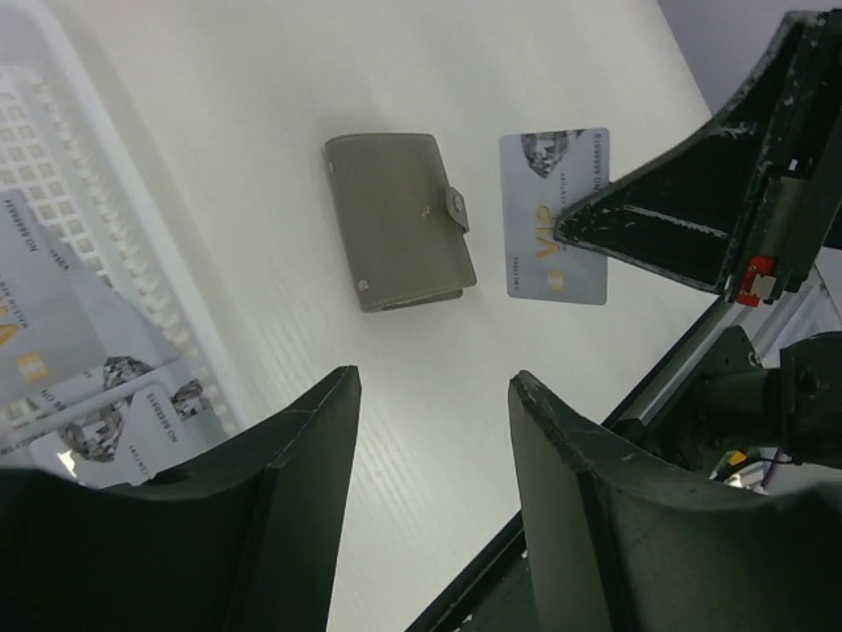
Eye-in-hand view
Query: quick one: does the wallet move right or left to get to the white tray near 66,157?
Result: Left.
Query: Is the wallet too broad to fit between fingers with a 0.04 m opening?
Result: Yes.
Query: If the robot picked up the card, which horizontal direction would it need to carry it to reach the white tray near 66,157?
Result: Left.
